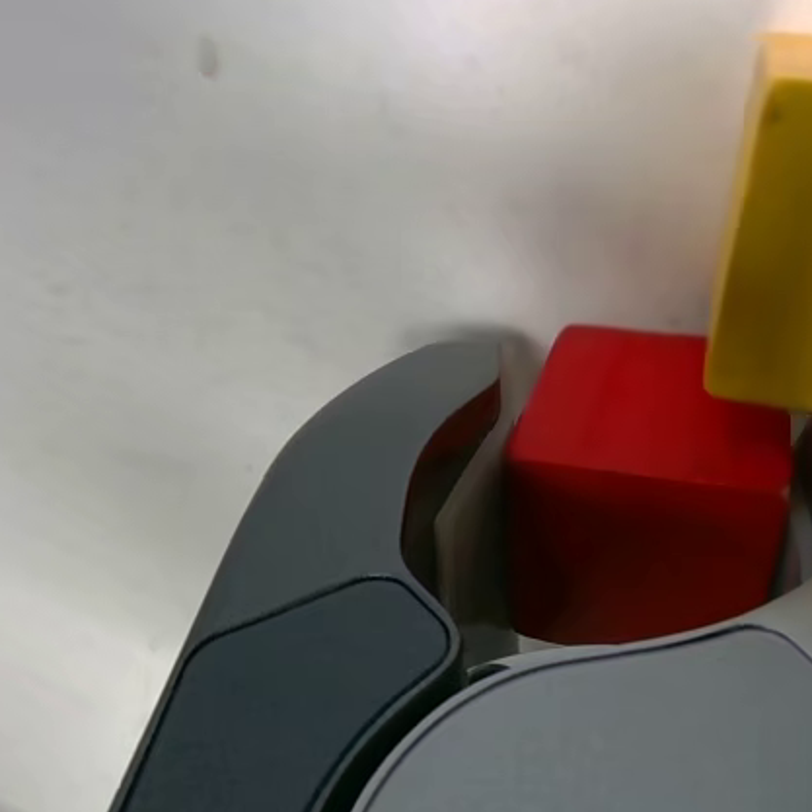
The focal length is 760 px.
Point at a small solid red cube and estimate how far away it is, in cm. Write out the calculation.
Location: (647, 483)
Opposite edges: (509, 485), (787, 485)
Span in pixels = 787 - 509 = 278 px
True span: about 3.6 cm
Distance = focal length * true span / span in pixels = 760 * 3.6 / 278 = 9.8 cm
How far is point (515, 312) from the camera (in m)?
0.138
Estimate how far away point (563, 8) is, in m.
0.108
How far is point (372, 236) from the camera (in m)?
0.136
